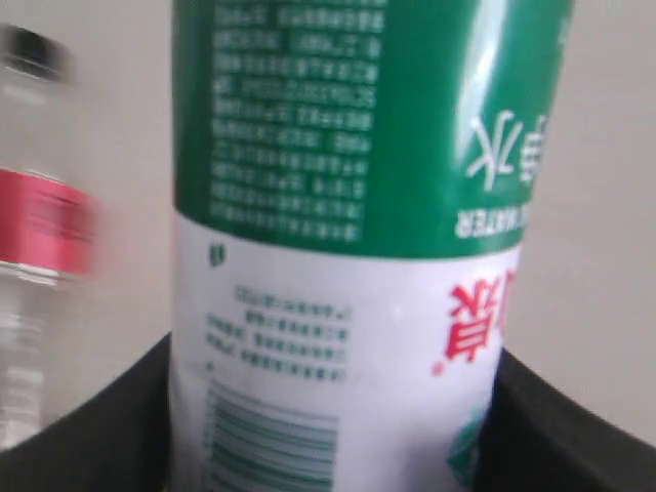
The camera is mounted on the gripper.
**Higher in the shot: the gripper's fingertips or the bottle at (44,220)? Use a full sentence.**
In the shot, the bottle at (44,220) appears higher than the gripper's fingertips.

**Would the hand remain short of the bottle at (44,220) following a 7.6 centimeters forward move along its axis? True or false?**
true

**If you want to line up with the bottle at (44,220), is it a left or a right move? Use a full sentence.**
The side of the gripper that the bottle at (44,220) is on is the left.

